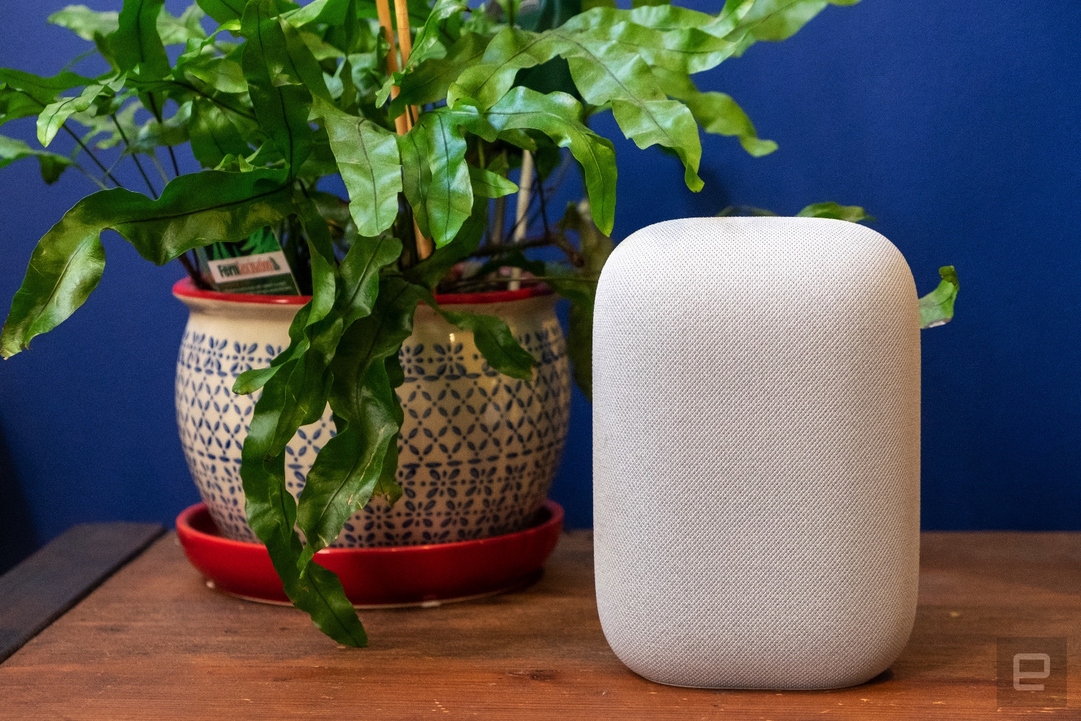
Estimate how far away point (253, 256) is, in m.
0.87
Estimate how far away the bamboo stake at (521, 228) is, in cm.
96.1
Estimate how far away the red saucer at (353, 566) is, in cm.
87.2
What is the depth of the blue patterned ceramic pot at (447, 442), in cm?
86.3
